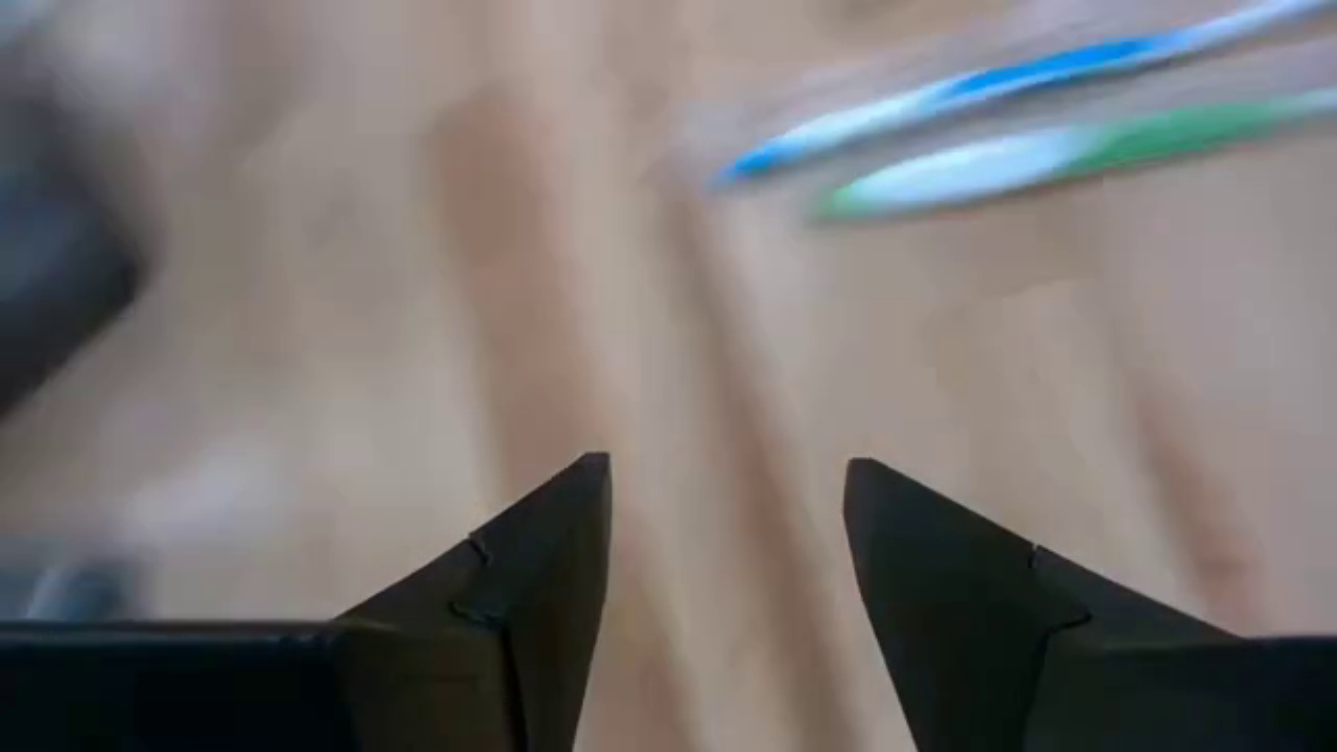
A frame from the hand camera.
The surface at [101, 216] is 2.5 centimetres above the table.
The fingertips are 8.7 centimetres off the table.
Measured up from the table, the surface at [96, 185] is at 2.3 centimetres.
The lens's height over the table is 19.8 centimetres.
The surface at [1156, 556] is 0.0 centimetres above the table.
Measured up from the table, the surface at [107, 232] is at 2.1 centimetres.
